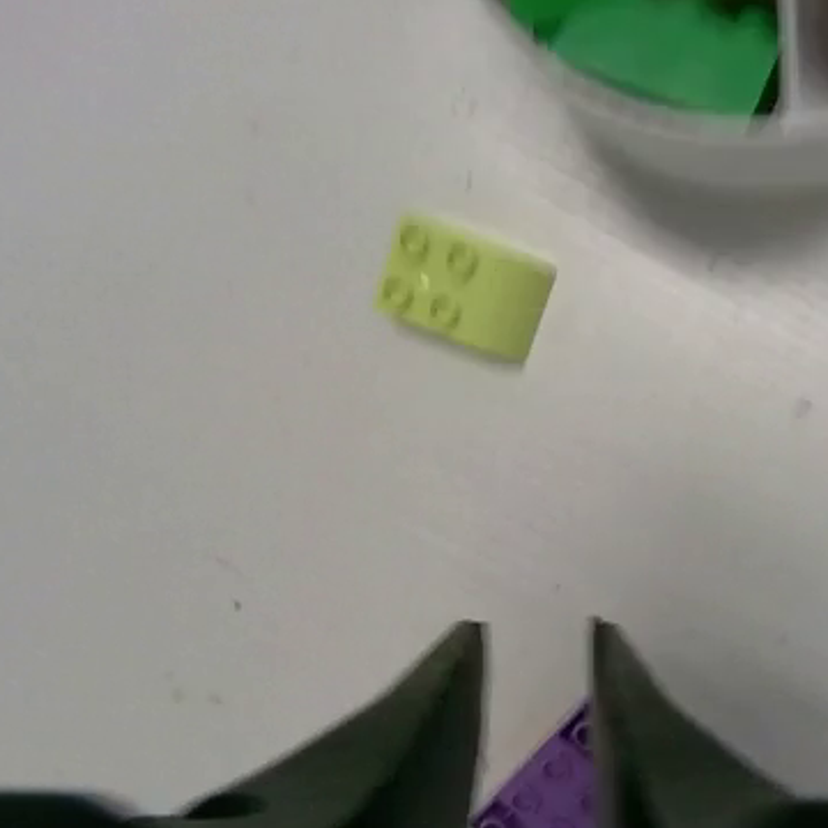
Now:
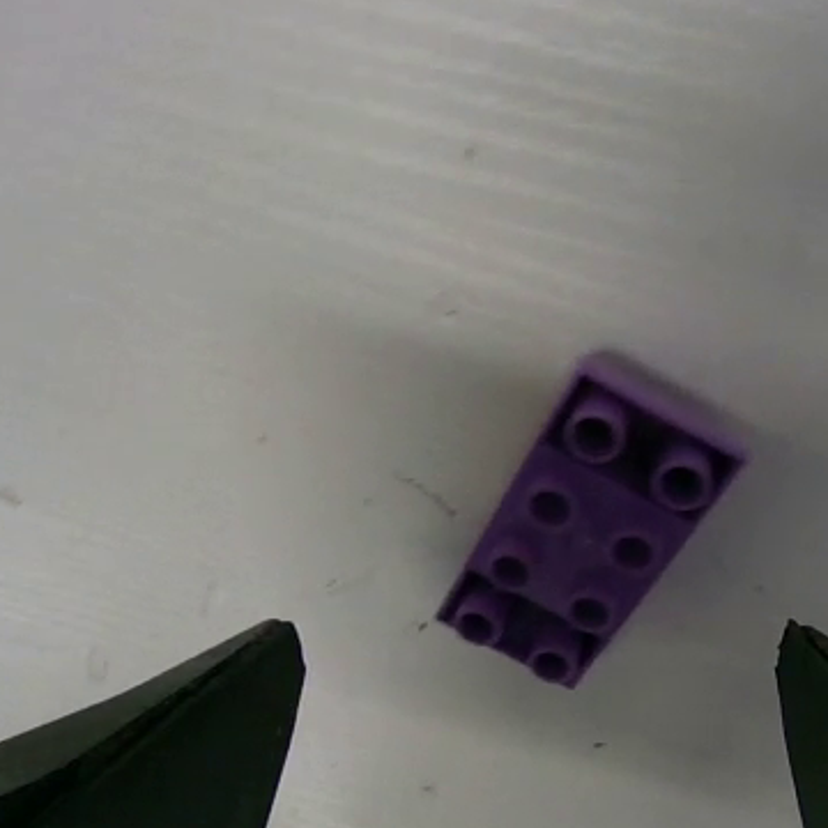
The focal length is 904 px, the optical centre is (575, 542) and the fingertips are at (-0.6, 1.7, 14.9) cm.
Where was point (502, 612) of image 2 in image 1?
[508, 827]
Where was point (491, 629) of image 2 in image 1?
out of view
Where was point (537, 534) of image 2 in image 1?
[542, 785]
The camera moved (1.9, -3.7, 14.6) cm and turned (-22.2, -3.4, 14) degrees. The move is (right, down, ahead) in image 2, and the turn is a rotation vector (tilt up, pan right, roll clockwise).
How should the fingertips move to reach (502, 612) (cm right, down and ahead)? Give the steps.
Same point in image 1: (508, 827)
Lens distortion: small
Corrected for the turn = (508, 827) rotated by (22.2, 3.4, -14) degrees = (590, 472)
Parallax in y = 472 − 612 = -140 px
Pixels from centre = 472 − 542 = -70 px
Depth = (focal length × move down − pixels from centre × move ahead) ÷ parallax = (904 × (-3.7) − (-70) × 14.6) ÷ (-140) = (-3344.8 − (-1022)) ÷ (-140) = -2322.8 ÷ (-140) = 16.6 cm
Right of the camera = (x − centre x) × depth ÷ focal length = (502 − 575) × 16.6 ÷ 904 = -1.3 cm
Down from the camera = (y − centre y) × depth ÷ focal length = (612 − 542) × 16.6 ÷ 904 = 1.3 cm
Offset = (right, down, depth) − fingertips = (-1.3, 1.3, 16.6) − (-0.6, 1.7, 14.9) = (-0.7, -0.4, 1.7) cm
Between the fingers? maybe
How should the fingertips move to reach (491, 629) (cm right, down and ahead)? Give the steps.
Same point in image 1: out of view, so can't triangulate
Estimated depth ≈ 17.1 cm
Right of the camera = (x − centre x) × depth ÷ focal length = (491 − 575) × 17.1 ÷ 904 = -1.6 cm
Down from the camera = (y − centre y) × depth ÷ focal length = (629 − 542) × 17.1 ÷ 904 = 1.6 cm
Offset = (right, down, depth) − fingertips = (-1.6, 1.6, 17.1) − (-0.6, 1.7, 14.9) = (-1.0, -0.1, 2.2) cm
Between the fingers? maybe
